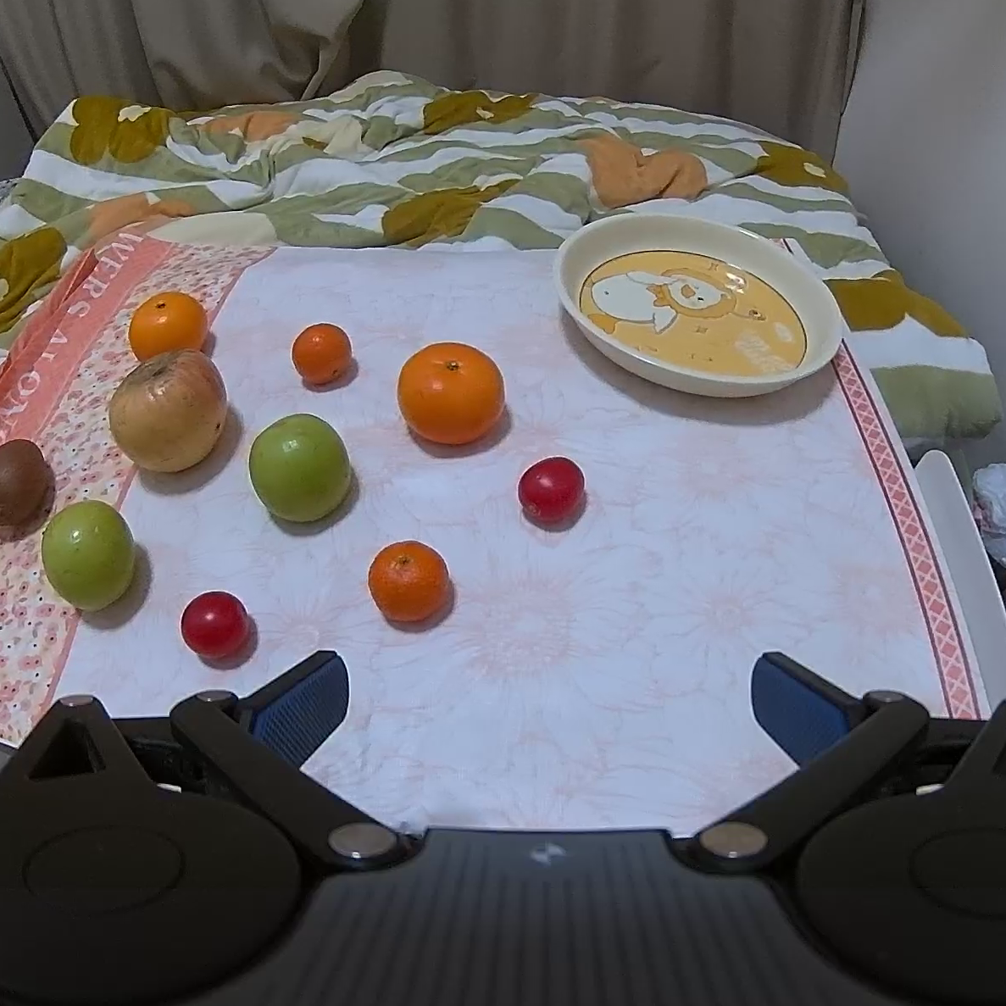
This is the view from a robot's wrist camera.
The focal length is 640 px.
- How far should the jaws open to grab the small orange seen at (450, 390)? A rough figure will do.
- 57 mm
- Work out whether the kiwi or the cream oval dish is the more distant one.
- the cream oval dish
